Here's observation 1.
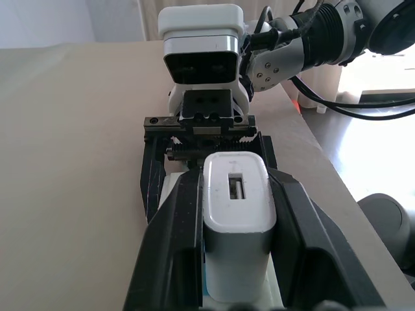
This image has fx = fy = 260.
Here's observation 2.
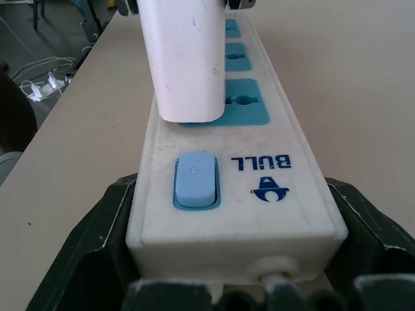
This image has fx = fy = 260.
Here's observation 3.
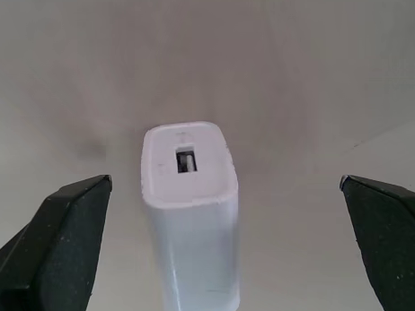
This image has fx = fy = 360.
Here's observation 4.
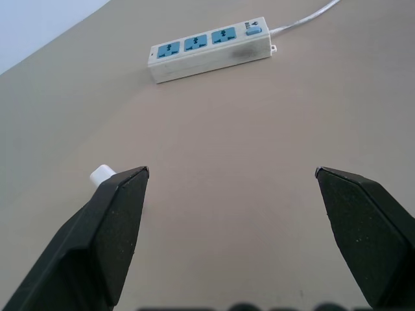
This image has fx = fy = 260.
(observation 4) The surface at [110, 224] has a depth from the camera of 2.6 in.
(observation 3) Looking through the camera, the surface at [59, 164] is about 4.2 in away.
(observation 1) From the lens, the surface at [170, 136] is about 7.2 in away.
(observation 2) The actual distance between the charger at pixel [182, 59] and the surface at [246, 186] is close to 1.5 in.
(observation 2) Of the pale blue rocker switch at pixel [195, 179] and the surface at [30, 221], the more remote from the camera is the surface at [30, 221].
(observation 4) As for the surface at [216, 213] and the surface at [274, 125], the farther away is the surface at [274, 125].
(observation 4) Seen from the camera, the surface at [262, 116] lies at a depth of 11.0 in.
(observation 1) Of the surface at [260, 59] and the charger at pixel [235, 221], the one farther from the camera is the surface at [260, 59].
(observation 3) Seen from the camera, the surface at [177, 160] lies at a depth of 3.7 in.
